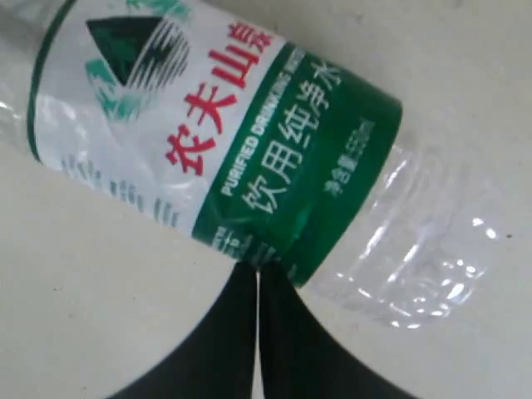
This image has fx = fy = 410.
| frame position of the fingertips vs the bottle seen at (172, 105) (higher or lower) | Lower. |
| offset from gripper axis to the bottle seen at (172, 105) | 2 centimetres to the left; 5 centimetres up. |
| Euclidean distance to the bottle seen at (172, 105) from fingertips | 6 centimetres. |
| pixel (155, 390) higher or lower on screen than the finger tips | Lower. |
